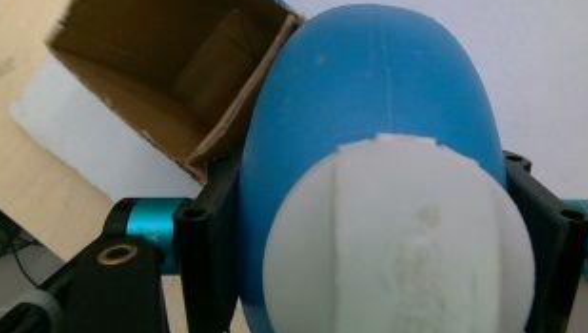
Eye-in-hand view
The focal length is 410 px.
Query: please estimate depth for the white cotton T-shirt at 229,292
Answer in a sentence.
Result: This photo doesn't show any white cotton T-shirt.
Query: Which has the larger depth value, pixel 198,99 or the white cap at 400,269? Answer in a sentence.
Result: Pixel 198,99 is further away.
